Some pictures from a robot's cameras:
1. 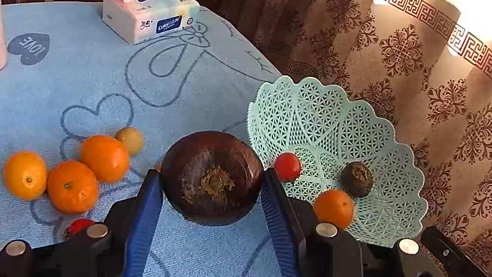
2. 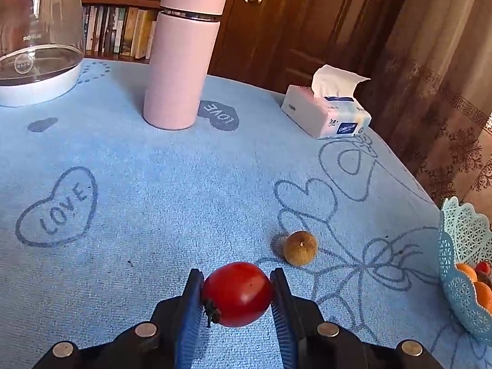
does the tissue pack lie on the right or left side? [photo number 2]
right

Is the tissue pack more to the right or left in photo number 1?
left

